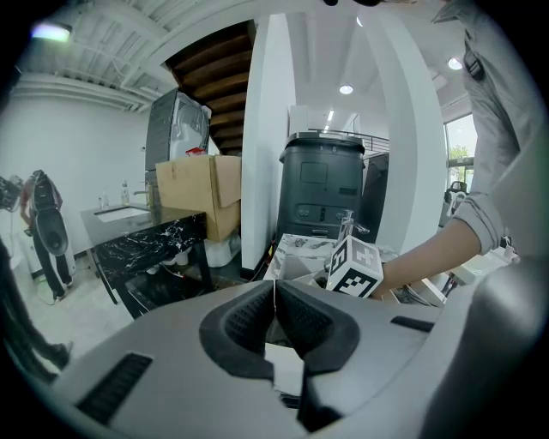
**Which is closer to where the photo was taken from, the brown cardboard box at pixel 207,192 or the white pillar at pixel 268,129?**
Looks like the brown cardboard box.

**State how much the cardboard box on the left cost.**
I can't tell what the box cost from this photo.

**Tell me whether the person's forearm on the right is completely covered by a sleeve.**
No, part of the forearm is bare below the rolled-up cuff.

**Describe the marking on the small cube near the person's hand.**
It has a black-and-white pattern of squares, like a fiducial marker.

